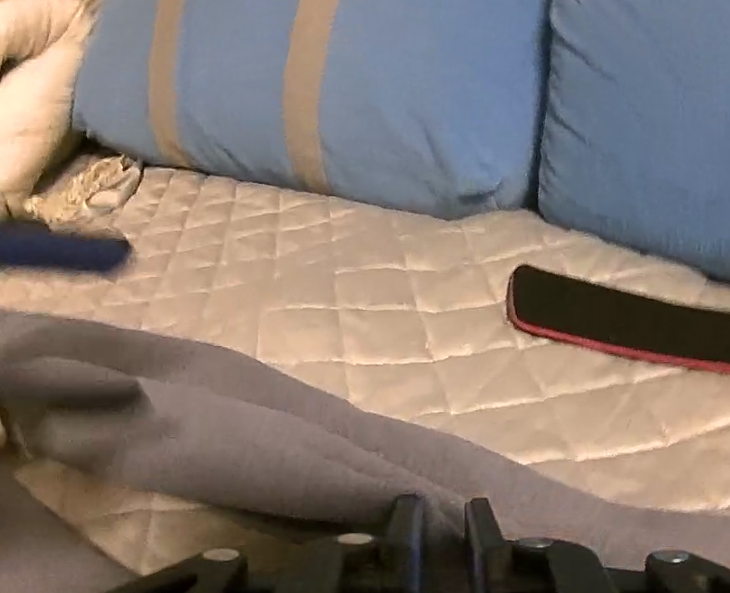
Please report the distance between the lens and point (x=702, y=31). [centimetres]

30.5

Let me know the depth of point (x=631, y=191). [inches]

14.3

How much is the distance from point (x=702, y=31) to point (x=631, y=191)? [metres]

0.114

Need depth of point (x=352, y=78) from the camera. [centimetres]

47.8

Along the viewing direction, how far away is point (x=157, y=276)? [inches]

18.6

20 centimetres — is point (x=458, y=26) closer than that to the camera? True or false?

false

